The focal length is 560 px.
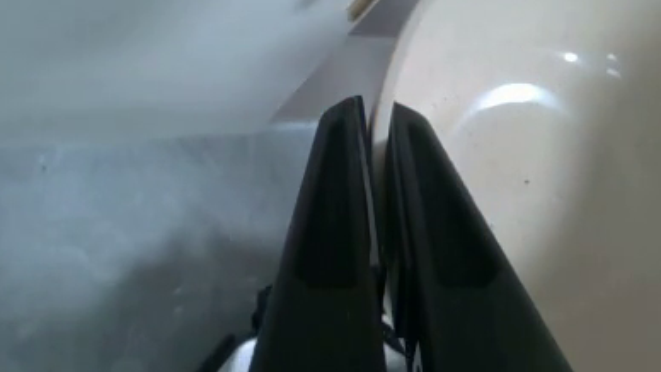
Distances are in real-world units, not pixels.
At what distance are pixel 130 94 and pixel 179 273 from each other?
36.4 cm

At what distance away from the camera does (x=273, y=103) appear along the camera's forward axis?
668 mm

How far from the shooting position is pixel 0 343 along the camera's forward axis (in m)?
0.753

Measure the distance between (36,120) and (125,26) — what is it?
273 millimetres

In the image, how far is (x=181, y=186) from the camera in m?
0.869

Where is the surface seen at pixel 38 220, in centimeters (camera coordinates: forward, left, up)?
(78.6, 41.1, -4.9)

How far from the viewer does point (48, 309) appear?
77.8 cm

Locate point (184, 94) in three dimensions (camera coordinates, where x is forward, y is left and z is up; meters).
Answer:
(0.588, 0.155, 0.098)

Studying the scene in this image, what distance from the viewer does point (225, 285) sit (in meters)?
0.871

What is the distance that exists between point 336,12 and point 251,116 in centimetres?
31.3

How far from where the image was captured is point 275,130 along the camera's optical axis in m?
0.945

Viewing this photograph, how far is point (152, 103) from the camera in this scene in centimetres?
60.2

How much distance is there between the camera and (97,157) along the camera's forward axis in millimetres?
826

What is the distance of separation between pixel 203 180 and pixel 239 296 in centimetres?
18.9

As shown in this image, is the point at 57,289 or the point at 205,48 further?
the point at 57,289

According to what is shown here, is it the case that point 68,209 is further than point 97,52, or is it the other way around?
point 68,209

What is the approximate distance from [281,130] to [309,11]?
537 mm

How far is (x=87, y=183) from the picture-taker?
32.15 inches

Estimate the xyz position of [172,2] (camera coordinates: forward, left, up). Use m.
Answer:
(0.378, 0.109, 0.127)

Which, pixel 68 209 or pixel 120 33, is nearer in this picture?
pixel 120 33

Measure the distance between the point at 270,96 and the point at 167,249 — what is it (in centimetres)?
33.6
